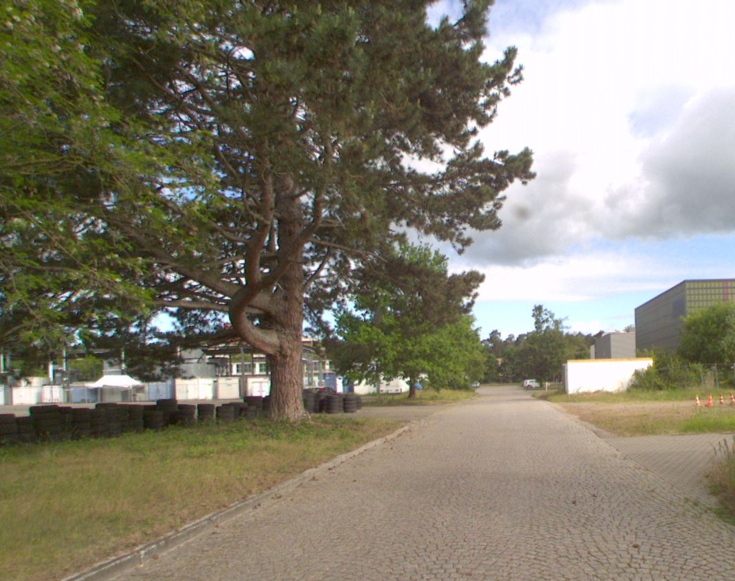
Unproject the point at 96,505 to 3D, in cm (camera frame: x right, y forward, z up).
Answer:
(-286, 708, -236)

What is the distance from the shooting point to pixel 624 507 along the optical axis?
20.1 ft

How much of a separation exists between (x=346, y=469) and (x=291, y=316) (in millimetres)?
7807

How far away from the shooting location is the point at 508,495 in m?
7.31

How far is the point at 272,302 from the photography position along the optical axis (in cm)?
1846

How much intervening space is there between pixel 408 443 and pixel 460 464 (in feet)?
14.3

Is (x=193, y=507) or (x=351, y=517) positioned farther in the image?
(x=193, y=507)

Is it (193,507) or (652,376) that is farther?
(652,376)

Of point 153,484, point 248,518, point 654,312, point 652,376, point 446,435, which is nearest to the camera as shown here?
point 248,518

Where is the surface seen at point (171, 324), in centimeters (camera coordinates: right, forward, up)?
(-706, 2494, -143)

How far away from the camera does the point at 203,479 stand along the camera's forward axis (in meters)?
8.52

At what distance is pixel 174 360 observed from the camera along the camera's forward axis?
23693 millimetres

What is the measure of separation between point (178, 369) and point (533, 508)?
62.7ft

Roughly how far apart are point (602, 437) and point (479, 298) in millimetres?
8846

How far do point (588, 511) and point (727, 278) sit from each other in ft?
179

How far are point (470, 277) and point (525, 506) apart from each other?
16399 millimetres

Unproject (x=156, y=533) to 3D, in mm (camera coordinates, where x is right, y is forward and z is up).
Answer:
(-2084, 6430, -2474)

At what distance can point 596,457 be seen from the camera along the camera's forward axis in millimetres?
10380

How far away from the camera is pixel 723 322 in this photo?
121ft

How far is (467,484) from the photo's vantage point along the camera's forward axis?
8375 mm

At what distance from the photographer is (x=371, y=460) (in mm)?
11966

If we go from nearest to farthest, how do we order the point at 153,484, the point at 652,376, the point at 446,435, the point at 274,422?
the point at 153,484, the point at 446,435, the point at 274,422, the point at 652,376

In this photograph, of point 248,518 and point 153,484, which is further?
point 153,484
